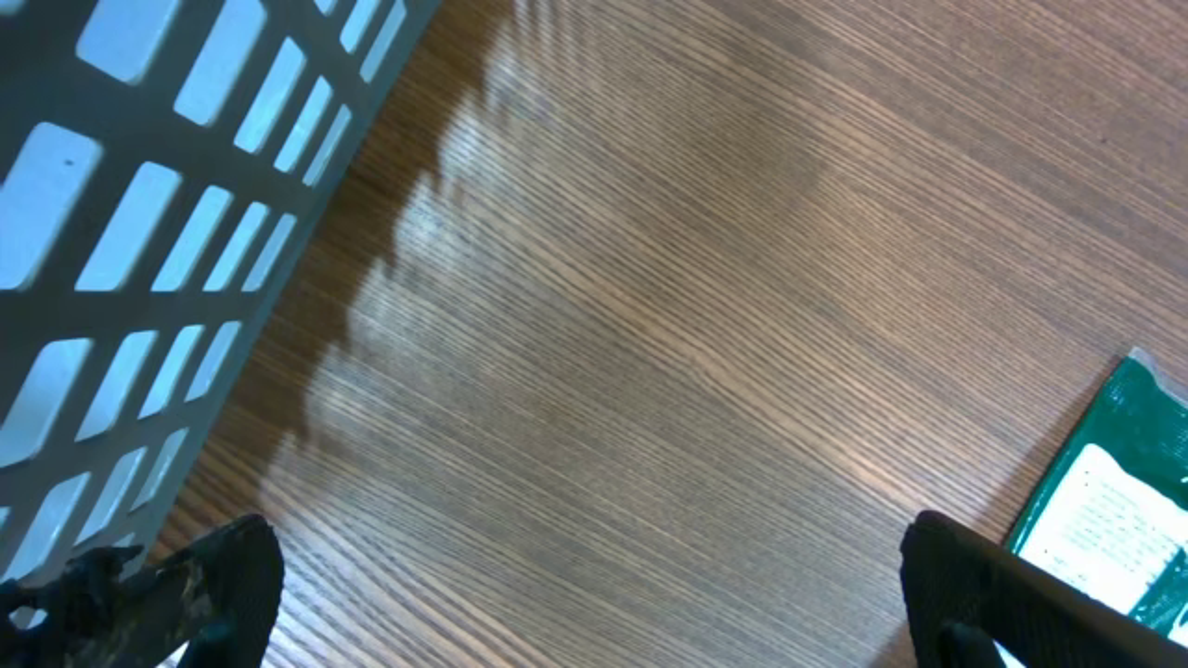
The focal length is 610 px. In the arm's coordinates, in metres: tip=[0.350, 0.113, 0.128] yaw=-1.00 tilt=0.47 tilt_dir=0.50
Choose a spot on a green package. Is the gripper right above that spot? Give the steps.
Green package: pixel (1099, 531)
Spot straight below the gripper: (582, 426)
Offset right in the picture ~ 0.205 m
Offset up in the picture ~ -0.041 m
Picture right, in the arm's axes = (cos(yaw), sin(yaw)) = (cos(-1.00), sin(-1.00)) = (0.540, -0.841)
Picture up, in the arm's axes = (-sin(yaw), cos(yaw)) = (0.841, 0.540)
Move = offset right * picture right + offset up * picture up = 0.205 * (0.540, -0.841) + (-0.041) * (0.841, 0.540) = (0.076, -0.195) m
Target = tip + move = (0.350, 0.113) + (0.076, -0.195) = (0.426, -0.082) m
Length of the move = sqrt(0.076**2 + (-0.195)**2) = 0.209 m
Lined up (within 0.02 m)? 0.209 >= 0.02, so no
